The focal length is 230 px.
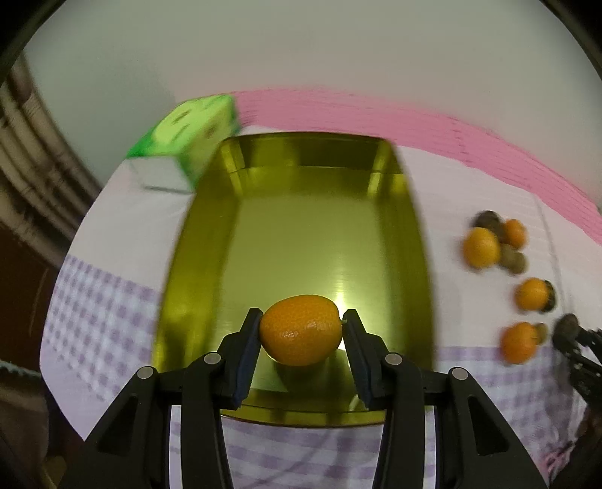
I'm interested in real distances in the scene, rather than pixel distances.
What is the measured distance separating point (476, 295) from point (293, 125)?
313 mm

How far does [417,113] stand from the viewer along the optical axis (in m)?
0.315

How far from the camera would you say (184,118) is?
21.2cm

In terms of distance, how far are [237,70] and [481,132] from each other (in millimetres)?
485

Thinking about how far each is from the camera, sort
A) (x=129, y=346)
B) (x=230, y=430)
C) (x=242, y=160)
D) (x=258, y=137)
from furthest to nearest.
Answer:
(x=242, y=160) > (x=258, y=137) > (x=129, y=346) > (x=230, y=430)

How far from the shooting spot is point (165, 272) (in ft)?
0.626

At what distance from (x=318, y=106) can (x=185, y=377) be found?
0.387 metres

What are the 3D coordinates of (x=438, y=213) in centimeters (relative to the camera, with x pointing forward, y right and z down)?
(22.1, 15.1, -4.5)

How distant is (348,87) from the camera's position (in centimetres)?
32.5

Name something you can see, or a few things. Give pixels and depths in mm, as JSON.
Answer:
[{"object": "green pack", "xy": [187, 131], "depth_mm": 202}, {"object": "kumquat", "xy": [301, 329], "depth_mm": 95}, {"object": "gold tin", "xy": [297, 240], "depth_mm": 204}, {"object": "cloth", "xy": [105, 301], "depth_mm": 177}]

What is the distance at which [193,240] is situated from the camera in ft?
0.572

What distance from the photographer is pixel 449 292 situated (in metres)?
0.180

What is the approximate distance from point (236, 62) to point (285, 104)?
0.465ft

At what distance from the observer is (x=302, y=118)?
30.2cm

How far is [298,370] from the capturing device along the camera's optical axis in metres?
0.152

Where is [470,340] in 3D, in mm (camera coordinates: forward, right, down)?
(156, 150, 77)

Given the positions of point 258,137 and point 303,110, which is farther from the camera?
point 303,110

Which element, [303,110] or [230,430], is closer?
[230,430]
